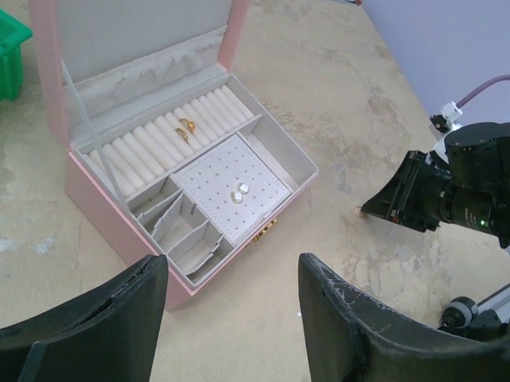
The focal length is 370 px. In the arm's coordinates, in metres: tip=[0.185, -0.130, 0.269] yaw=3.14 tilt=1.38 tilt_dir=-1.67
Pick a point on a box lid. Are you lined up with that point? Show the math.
Box lid: at (134, 37)
Going straight down, the gripper lands at: (122, 350)
Offset right in the picture ~ -0.054 m (measured parallel to the ground, though from here the point appears right of the landing spot)
Offset up in the picture ~ 0.233 m
Picture right, in the arm's axes = (cos(yaw), sin(yaw)) = (cos(3.14), sin(3.14)) = (-1.000, 0.002)
Picture up, in the arm's axes = (-sin(yaw), cos(yaw)) = (-0.002, -1.000)
Move = offset right * picture right + offset up * picture up = -0.054 * (-1.000, 0.002) + 0.233 * (-0.002, -1.000) = (0.054, -0.233) m
Target = tip + move = (0.185, -0.130) + (0.054, -0.233) = (0.239, -0.363) m
Length of the move = sqrt(0.054**2 + (-0.233)**2) = 0.239 m
Lined up (within 0.02 m)? 0.239 >= 0.02, so no
